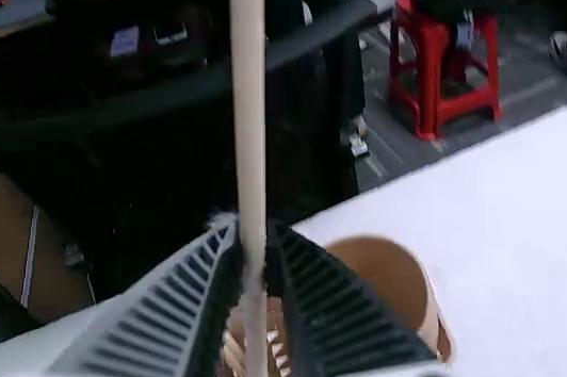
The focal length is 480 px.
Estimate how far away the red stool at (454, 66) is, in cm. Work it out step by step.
True span: about 31.5 cm
Edges: (390, 66), (498, 66)
Apparent span = 498 - 390 = 108 px
Distance = focal length * true span / apparent span = 480 * 31.5 / 108 = 140.0 cm
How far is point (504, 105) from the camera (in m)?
1.483
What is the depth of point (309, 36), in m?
0.549
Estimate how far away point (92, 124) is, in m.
0.521
